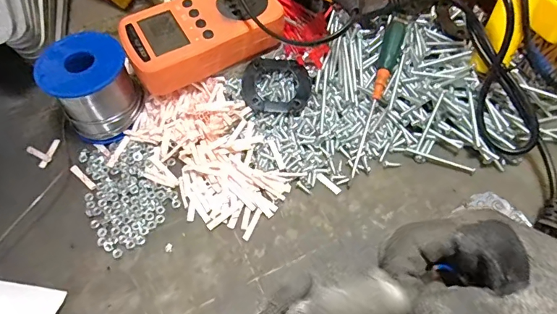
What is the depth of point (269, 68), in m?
0.342
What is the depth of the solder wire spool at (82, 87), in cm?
32.9
